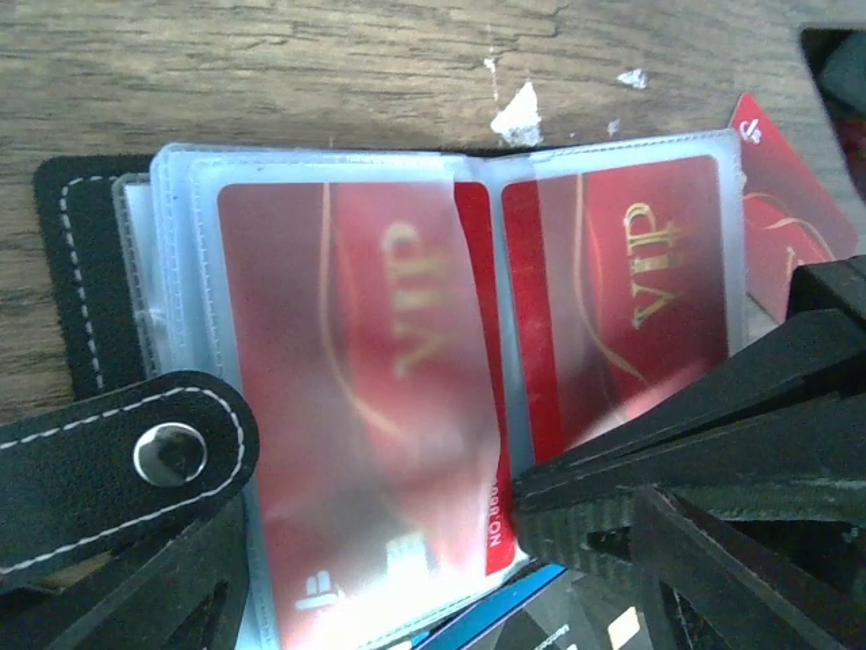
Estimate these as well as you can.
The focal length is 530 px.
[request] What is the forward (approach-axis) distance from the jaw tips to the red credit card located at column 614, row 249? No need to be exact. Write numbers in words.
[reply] Five centimetres.
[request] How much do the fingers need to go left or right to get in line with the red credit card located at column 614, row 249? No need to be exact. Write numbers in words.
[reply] Right by four centimetres.
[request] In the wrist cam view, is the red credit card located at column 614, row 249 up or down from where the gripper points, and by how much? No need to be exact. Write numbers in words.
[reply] Up by four centimetres.
